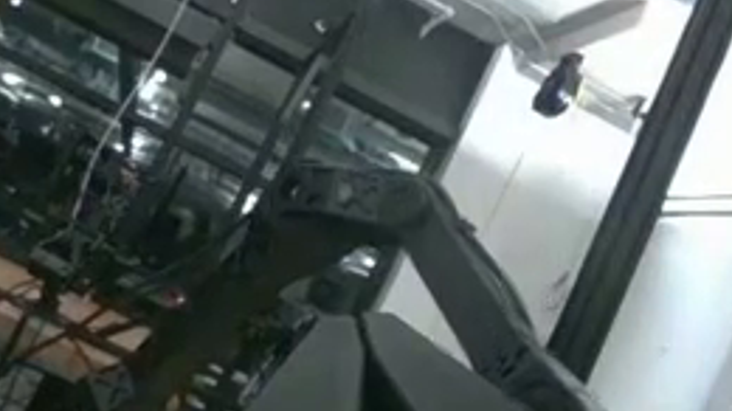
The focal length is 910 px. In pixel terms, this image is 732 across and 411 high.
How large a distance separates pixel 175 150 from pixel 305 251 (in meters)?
4.196

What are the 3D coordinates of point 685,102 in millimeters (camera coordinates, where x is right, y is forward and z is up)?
(295, 878, 96)

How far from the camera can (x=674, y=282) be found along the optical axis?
475.5 cm

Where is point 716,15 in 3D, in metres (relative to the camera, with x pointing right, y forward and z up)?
(0.327, 0.886, 0.179)

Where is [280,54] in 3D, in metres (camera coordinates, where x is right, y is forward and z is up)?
(-0.501, 5.172, 0.859)

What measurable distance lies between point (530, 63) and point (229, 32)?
1732 mm

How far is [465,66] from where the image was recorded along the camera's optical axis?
5527 mm

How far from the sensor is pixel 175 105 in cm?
492.0

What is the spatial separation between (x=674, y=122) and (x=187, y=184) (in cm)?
413.4

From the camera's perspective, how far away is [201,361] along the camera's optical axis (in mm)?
723

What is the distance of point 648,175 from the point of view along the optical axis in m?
0.867

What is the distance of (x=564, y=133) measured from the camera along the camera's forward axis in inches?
210.40

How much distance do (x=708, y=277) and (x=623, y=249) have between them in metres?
4.184

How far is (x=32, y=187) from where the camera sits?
4.538 meters

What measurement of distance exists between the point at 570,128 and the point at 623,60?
1.881 ft

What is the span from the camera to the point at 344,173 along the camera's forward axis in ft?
2.206

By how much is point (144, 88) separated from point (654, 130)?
429.5cm

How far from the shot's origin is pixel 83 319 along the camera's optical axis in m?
2.158
